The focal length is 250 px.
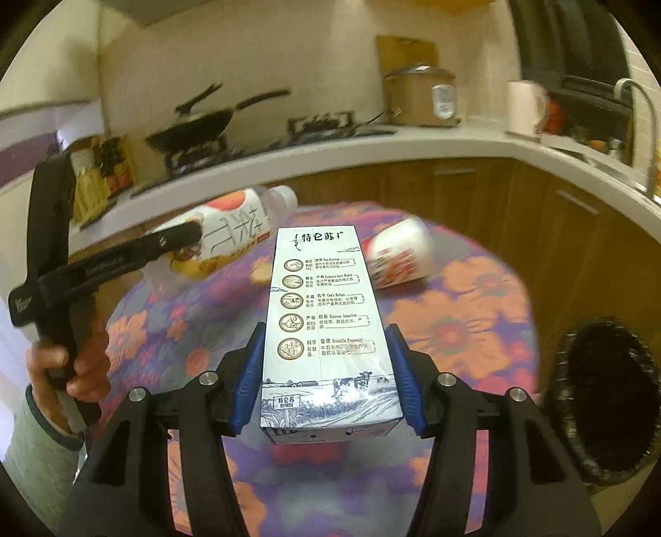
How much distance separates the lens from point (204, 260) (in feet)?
0.63

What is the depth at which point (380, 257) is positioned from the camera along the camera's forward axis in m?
0.24

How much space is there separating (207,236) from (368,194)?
45.7cm

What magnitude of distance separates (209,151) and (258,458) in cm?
82.3

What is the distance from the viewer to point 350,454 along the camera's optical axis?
0.468 ft

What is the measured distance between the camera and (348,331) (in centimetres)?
10.9

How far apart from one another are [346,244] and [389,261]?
0.333 feet

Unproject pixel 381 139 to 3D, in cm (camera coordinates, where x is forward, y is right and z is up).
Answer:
(51.4, 11.5, 29.1)

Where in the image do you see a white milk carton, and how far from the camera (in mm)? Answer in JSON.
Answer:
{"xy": [326, 314], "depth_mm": 116}

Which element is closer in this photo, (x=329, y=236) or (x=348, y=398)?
(x=348, y=398)

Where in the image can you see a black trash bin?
(607,405)

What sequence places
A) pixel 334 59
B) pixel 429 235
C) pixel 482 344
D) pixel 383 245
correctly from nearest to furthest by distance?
1. pixel 482 344
2. pixel 383 245
3. pixel 429 235
4. pixel 334 59

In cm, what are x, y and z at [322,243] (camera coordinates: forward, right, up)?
(15.5, -0.5, 1.5)

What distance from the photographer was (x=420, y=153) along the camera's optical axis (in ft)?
1.76

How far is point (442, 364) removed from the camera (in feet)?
0.62

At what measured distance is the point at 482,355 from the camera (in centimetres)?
18.5

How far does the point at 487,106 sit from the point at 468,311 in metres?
1.22

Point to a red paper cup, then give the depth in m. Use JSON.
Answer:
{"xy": [399, 258], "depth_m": 0.241}

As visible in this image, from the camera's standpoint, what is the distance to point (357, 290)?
0.417ft

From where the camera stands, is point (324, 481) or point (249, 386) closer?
point (249, 386)
